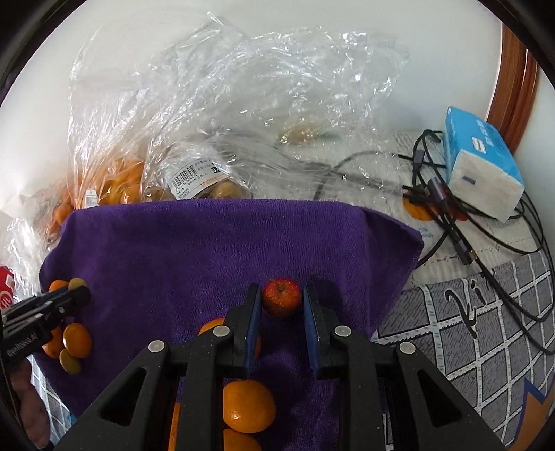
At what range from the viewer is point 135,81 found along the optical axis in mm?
152

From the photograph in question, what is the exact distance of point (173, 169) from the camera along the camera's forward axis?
0.554ft

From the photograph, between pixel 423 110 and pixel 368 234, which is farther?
pixel 423 110

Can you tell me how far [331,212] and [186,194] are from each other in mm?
120

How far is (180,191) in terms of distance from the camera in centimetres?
16.8

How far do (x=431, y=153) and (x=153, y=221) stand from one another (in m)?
0.312

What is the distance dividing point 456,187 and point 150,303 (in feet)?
0.968

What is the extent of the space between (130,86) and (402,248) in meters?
0.315

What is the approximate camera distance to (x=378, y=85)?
14.1 centimetres

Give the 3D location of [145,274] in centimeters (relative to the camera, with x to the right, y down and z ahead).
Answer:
(-11.7, 3.3, 15.6)

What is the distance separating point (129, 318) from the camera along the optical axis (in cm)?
13.5

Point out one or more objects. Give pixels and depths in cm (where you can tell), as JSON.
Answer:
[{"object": "patterned tablecloth", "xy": [468, 330]}, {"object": "mandarin", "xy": [248, 404], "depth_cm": 8.1}, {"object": "purple towel", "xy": [208, 250], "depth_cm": 15.6}, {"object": "blue tissue pack", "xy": [482, 167]}, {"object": "small red fruit", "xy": [282, 298], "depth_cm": 11.7}]

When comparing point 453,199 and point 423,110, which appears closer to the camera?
point 453,199

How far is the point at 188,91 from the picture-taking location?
16.8 centimetres

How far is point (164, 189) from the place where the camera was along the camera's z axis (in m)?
0.170

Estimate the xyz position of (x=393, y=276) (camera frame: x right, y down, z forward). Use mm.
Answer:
(74, 27, 127)

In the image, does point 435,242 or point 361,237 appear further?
point 435,242

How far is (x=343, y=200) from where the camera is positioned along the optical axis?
0.169 metres
